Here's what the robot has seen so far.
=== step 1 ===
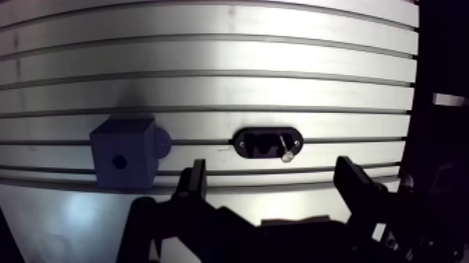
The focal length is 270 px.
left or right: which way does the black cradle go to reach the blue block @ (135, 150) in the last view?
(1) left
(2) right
(1)
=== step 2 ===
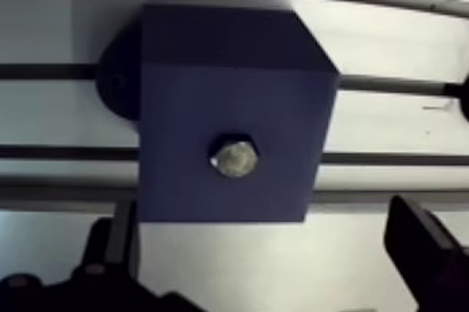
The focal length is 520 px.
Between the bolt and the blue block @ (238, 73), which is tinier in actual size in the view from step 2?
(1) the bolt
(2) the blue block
(1)
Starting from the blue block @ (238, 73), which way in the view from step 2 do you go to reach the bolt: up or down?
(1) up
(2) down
(2)
